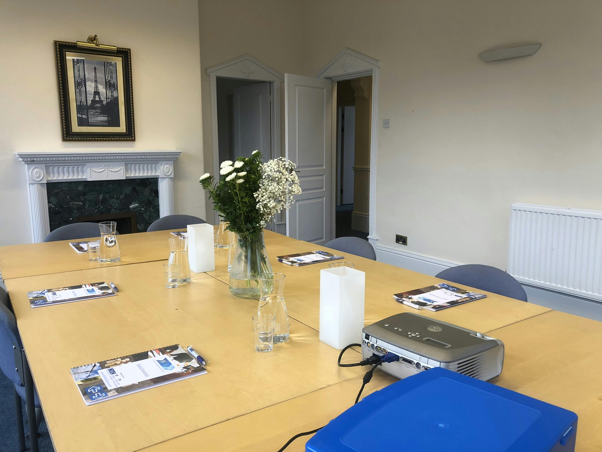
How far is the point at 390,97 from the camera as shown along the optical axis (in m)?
4.71

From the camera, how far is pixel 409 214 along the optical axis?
15.3ft

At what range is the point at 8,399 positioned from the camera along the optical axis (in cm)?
241

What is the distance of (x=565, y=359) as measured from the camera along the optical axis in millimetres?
1221

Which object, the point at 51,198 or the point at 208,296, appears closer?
the point at 208,296

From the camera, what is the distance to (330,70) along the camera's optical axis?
5434 millimetres

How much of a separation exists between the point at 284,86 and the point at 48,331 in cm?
476

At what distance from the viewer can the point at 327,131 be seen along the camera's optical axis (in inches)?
221

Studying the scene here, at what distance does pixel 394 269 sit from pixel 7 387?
2185 mm

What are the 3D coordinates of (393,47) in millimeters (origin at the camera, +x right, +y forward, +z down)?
(932, 4629, -1784)

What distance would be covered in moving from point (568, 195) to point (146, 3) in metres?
4.04

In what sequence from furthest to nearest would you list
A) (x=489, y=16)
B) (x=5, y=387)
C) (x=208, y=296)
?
(x=489, y=16)
(x=5, y=387)
(x=208, y=296)

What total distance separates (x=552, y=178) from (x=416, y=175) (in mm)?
1295

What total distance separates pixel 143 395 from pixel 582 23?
366cm

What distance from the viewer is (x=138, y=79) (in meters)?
4.42

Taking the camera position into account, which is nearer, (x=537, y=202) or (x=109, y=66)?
(x=537, y=202)

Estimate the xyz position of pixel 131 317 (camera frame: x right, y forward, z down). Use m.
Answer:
(-0.55, 1.51, 0.30)

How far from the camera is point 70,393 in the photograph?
1032mm

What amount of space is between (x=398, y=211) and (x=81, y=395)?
13.4 ft

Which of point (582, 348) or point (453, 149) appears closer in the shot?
point (582, 348)

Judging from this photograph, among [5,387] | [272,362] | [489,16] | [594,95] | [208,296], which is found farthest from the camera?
[489,16]

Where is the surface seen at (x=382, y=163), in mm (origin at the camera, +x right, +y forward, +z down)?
(863, 4871, -659)

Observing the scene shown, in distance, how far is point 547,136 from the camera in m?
3.50
